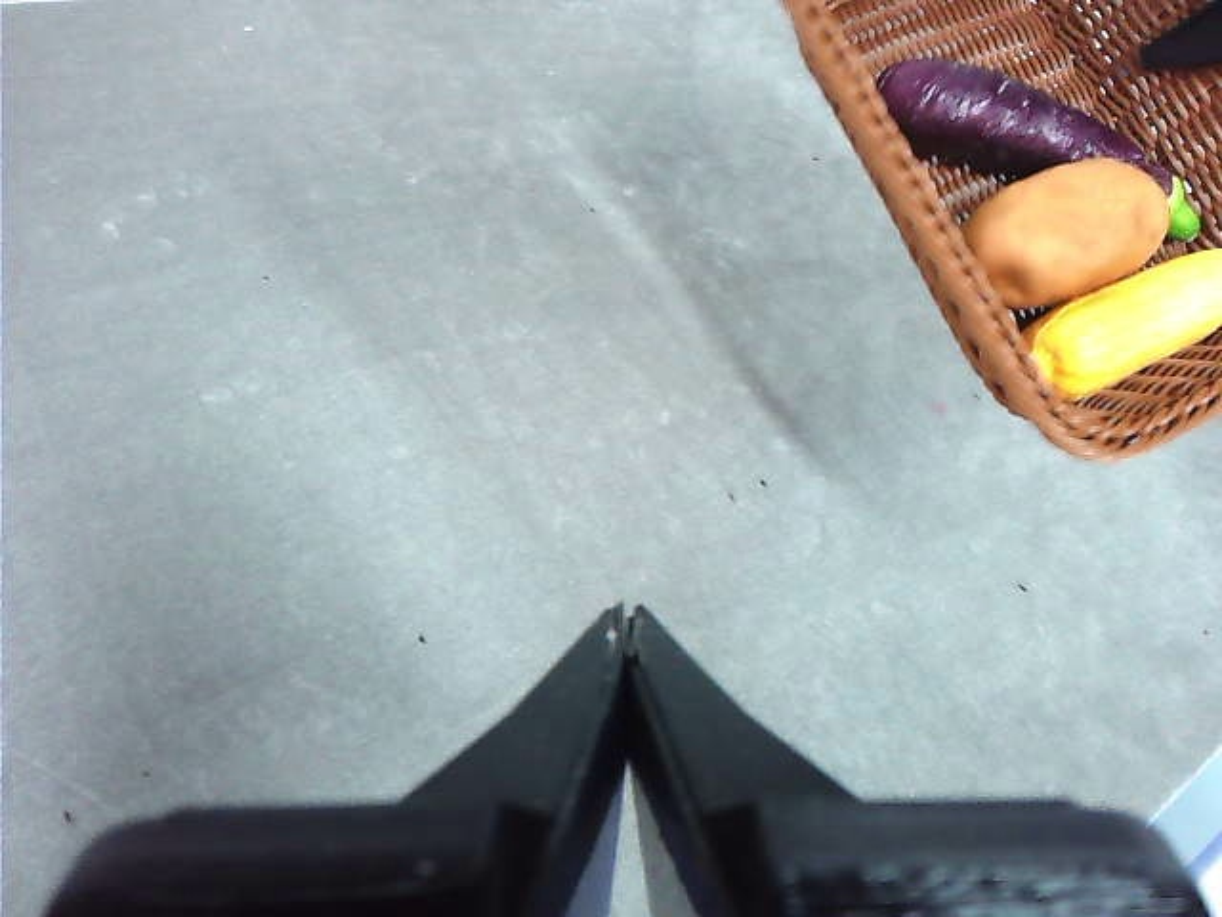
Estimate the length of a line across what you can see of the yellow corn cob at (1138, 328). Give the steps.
True size ≈ 3.4 cm
Edges: (1116, 283), (1154, 359)
Apparent size = √((1154 − 1116)² + (359 − 283)²) = 85 px
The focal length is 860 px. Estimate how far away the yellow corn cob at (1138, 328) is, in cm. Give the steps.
Distance from the camera = focal length × true size / apparent size = 860 × 3.4 / 85 = 34.4 cm
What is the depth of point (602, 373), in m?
0.52
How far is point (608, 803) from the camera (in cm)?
11.3
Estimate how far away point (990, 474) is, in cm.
55.2
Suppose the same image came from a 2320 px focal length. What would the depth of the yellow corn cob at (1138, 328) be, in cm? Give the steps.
Distance from the camera = focal length × true size / apparent size = 2320 × 3.4 / 85 = 92.8 cm
